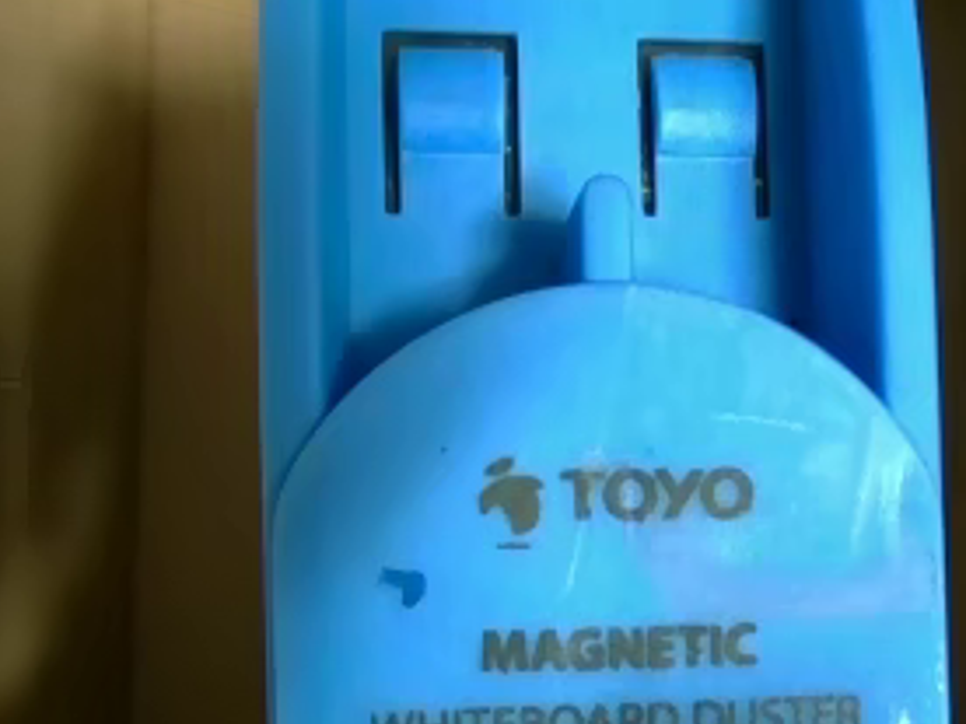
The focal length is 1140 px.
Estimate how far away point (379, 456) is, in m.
0.077
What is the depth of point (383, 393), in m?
0.077
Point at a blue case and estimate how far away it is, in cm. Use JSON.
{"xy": [614, 722], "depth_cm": 7.8}
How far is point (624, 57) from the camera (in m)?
0.088
